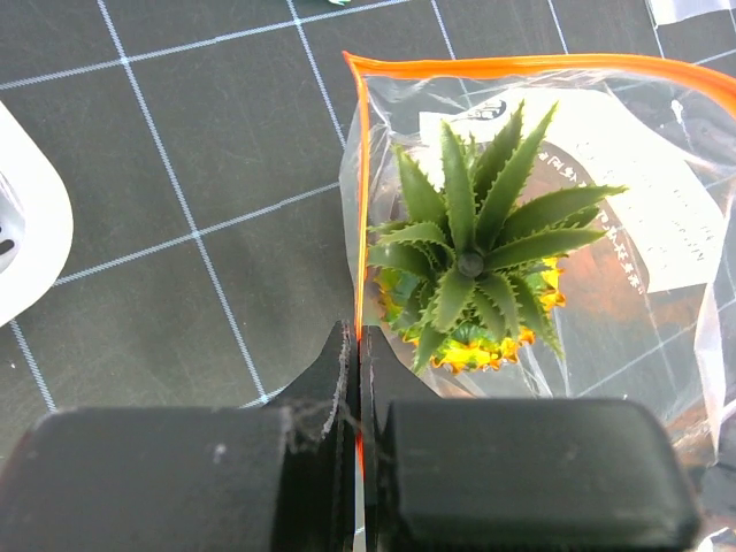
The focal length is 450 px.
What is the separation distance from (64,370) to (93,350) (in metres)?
0.018

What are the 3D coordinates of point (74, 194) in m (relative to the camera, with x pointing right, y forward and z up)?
(-0.165, 0.249, 0.047)

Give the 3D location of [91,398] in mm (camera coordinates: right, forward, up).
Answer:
(-155, 250, -67)

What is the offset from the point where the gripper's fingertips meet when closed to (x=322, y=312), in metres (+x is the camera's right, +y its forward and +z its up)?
(-0.027, 0.143, -0.004)

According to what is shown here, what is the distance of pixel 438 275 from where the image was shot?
163 millimetres

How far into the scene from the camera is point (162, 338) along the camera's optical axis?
0.262 metres

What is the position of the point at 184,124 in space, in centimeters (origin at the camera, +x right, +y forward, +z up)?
(-11.1, 26.9, 9.2)

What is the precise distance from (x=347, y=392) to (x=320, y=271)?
0.208 metres

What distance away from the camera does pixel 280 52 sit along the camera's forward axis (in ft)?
0.945

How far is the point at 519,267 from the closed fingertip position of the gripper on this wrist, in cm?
6.0

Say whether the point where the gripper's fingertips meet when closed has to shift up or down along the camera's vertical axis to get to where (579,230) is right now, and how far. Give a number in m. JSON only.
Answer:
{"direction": "up", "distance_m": 0.033}

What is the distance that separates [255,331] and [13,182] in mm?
150

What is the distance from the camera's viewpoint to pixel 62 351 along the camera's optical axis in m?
0.246

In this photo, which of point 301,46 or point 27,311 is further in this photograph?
point 301,46

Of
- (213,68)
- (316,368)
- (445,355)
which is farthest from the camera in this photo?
(213,68)

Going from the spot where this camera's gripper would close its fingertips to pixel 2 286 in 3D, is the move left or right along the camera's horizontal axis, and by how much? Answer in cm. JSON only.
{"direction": "left", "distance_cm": 12.2}

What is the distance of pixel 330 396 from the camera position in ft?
0.277

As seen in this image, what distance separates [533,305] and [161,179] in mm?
219

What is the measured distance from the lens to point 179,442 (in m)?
0.032

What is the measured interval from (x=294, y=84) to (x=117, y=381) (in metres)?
0.210

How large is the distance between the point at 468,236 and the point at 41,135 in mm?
241

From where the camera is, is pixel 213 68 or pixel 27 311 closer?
pixel 27 311

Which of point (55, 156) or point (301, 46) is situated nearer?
point (55, 156)

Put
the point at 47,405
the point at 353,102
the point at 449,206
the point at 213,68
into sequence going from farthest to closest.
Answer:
the point at 353,102, the point at 213,68, the point at 47,405, the point at 449,206

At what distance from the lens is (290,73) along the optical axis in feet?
0.951

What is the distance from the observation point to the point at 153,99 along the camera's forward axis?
26.4 centimetres

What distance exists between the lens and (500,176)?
145 millimetres
